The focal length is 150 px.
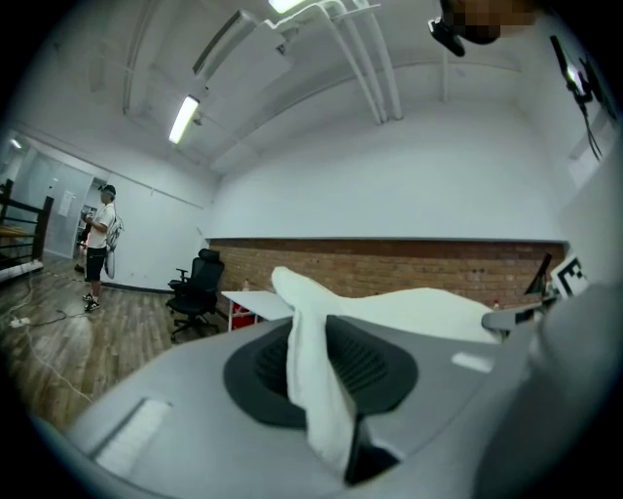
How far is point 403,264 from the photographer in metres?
1.079

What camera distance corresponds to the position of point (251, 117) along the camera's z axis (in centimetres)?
171.0

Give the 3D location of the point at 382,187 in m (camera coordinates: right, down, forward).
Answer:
(0.606, -0.501, 1.157)

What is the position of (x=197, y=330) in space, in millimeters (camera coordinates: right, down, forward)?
(-1651, 1232, 1587)

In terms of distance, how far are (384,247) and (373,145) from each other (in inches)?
41.14

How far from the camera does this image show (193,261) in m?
1.892

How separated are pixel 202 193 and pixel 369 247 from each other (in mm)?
3815

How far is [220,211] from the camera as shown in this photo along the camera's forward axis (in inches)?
109.68

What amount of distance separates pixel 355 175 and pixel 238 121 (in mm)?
2098

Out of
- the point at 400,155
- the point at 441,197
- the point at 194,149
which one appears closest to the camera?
the point at 441,197

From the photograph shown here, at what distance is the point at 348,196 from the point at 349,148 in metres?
0.617

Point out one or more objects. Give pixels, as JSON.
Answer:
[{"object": "person", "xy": [97, 244]}]

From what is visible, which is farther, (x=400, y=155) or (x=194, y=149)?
(x=194, y=149)

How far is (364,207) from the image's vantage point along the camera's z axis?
121.3cm

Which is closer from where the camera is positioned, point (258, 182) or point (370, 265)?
point (370, 265)

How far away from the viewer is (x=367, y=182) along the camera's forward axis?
1.238m

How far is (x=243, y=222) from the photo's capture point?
85.05 inches

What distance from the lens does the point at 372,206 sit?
3.856 feet
